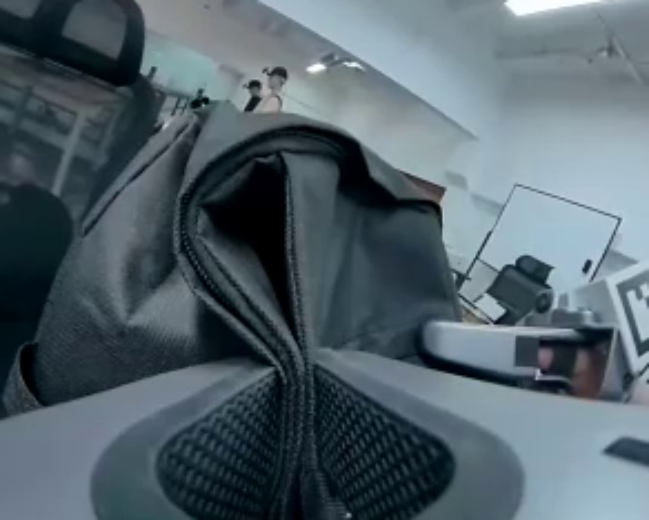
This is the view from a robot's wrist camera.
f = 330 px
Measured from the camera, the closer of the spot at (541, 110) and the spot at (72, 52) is the spot at (72, 52).
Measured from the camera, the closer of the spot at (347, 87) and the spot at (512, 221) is the spot at (512, 221).
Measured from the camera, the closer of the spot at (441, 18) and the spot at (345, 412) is the spot at (345, 412).
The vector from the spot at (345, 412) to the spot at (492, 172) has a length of 4.04 m.
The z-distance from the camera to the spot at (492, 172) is 3.53 m.
